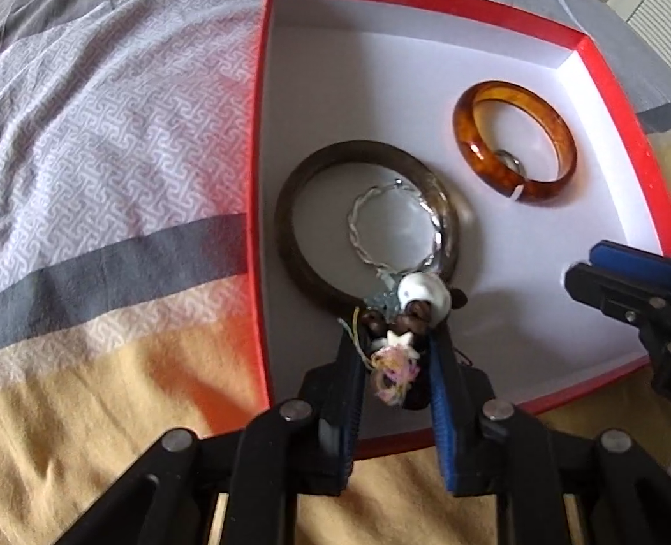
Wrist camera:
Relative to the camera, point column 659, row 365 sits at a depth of 0.09 metres.
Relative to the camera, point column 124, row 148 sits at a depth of 0.14 metres.
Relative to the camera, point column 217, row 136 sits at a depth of 0.15 metres.
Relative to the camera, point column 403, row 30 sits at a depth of 0.19 metres.
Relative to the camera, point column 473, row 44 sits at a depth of 0.20 metres.
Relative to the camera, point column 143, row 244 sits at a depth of 0.13 metres.
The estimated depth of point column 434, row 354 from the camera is 0.10 metres.
